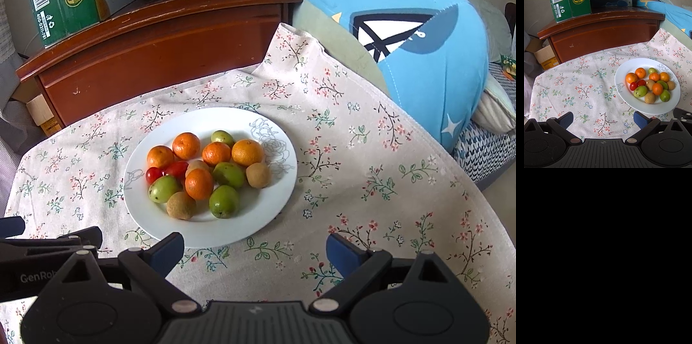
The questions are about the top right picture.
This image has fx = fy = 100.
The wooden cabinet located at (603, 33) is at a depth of 31.4 cm.
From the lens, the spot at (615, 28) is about 30.9 cm away.
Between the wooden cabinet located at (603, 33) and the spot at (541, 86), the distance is 29.7 cm.
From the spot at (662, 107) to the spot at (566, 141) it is 22.6 cm.
